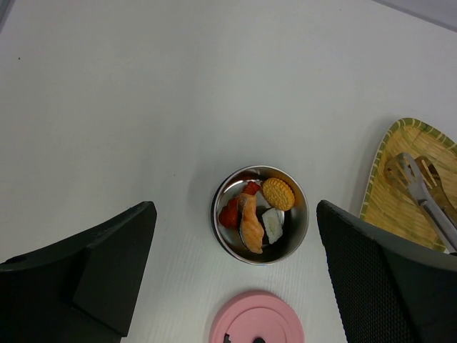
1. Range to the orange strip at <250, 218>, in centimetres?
33.8 centimetres
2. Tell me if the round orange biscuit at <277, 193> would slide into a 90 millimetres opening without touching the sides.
yes
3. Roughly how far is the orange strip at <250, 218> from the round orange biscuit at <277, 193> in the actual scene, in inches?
2.0 inches
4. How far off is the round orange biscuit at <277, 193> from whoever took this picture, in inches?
14.2 inches
